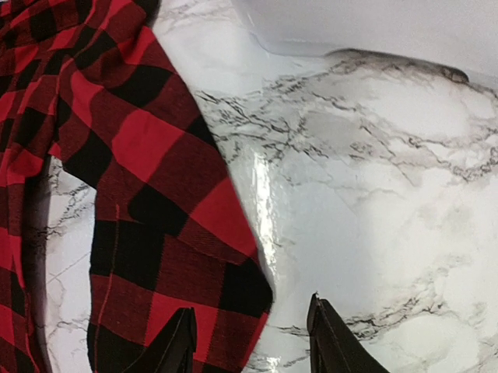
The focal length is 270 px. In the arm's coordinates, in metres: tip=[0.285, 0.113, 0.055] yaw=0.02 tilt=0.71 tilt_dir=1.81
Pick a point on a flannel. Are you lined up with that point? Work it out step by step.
Flannel: pixel (94, 96)
Where the gripper would land if lowered straight down: (261, 297)
Error right in the picture ≈ -0.112 m
Error up in the picture ≈ 0.131 m
Picture right, in the arm's axes = (cos(yaw), sin(yaw)) = (cos(0.02), sin(0.02)) = (1.000, 0.020)
Picture up, in the arm's axes = (-sin(yaw), cos(yaw)) = (-0.020, 1.000)
Move = error right * picture right + error up * picture up = -0.112 * (1.000, 0.020) + 0.131 * (-0.020, 1.000) = (-0.115, 0.129) m
Target = tip + move = (0.285, 0.113) + (-0.115, 0.129) = (0.170, 0.242) m
Distance to move = sqrt((-0.115)^2 + 0.129^2) = 0.173 m
Lined up (within 0.02 m)? 0.173 >= 0.02, so no
